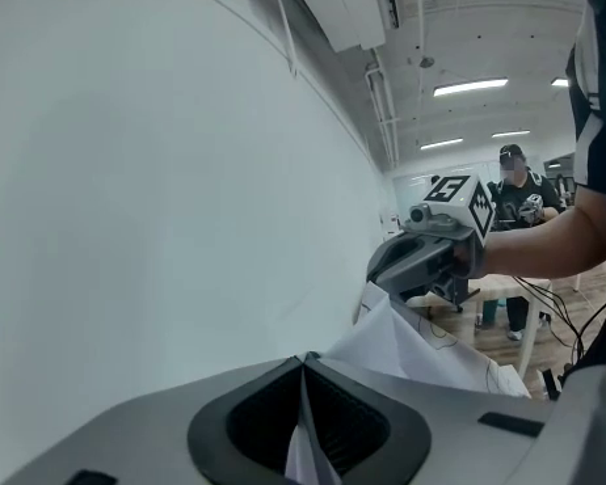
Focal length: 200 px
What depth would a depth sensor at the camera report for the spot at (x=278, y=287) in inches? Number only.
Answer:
21.5
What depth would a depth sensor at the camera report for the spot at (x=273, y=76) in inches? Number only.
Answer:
28.8
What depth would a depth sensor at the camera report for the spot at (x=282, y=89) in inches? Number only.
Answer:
31.1
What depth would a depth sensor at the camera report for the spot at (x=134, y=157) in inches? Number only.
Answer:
10.4
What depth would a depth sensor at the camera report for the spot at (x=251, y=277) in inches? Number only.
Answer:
18.3
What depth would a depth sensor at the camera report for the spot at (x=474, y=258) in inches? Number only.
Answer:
7.4
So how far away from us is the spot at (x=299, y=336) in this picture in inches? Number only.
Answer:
23.1
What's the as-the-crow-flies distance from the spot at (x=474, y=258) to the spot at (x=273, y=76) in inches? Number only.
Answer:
38.6
